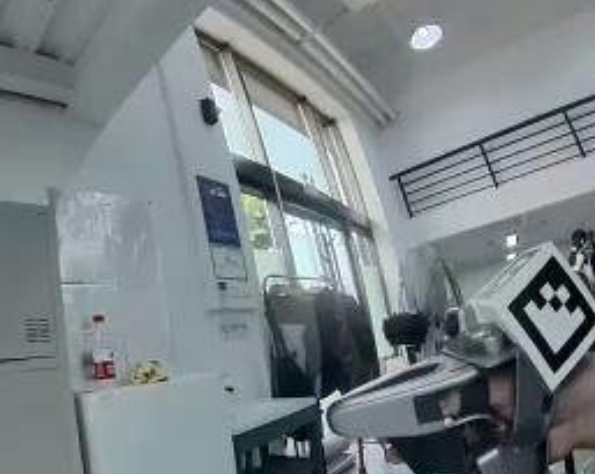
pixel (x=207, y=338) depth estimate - 1.79 m.
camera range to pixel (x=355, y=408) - 0.24 m.
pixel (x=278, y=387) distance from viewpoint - 2.13 m.
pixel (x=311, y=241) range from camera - 3.98 m.
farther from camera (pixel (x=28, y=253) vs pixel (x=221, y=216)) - Pixel (x=221, y=216).
